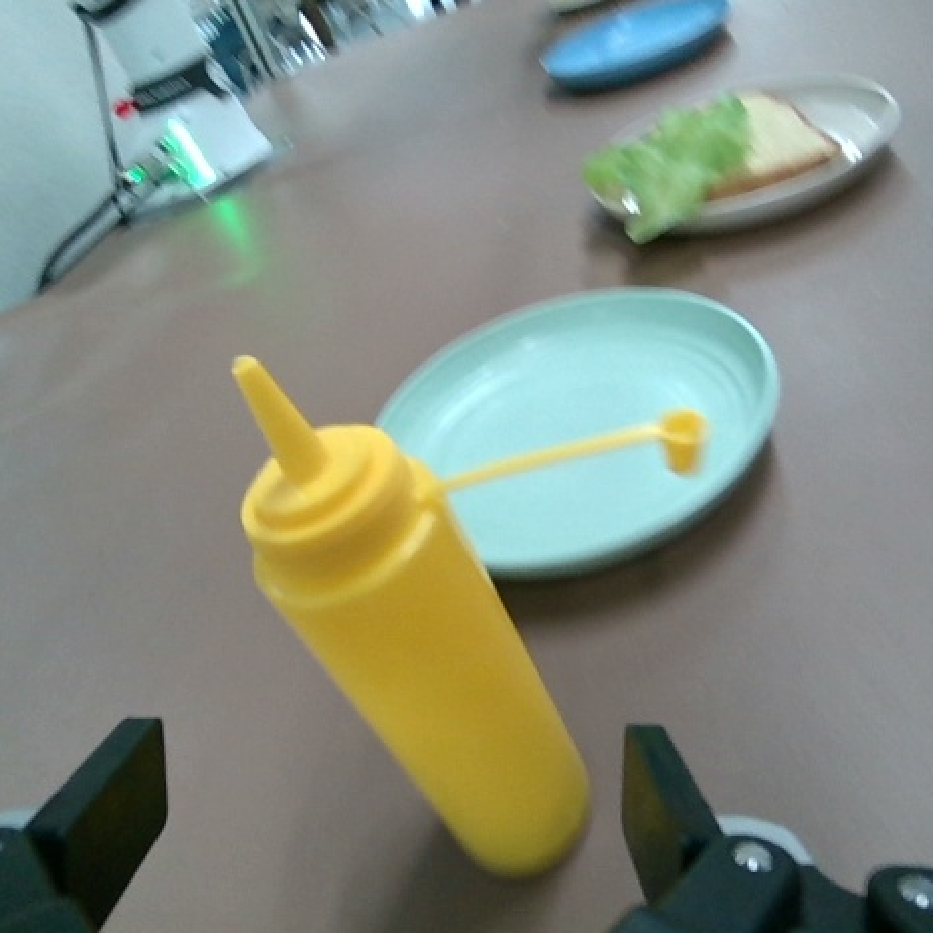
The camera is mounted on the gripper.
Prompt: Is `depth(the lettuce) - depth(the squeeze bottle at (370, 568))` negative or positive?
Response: positive

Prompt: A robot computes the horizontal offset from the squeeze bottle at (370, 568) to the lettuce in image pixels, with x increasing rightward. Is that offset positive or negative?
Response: positive

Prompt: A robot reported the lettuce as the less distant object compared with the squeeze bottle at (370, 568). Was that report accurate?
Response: no

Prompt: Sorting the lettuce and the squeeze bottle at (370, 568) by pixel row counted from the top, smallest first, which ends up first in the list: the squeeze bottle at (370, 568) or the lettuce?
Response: the lettuce

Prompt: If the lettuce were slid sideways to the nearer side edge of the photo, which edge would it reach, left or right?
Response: right

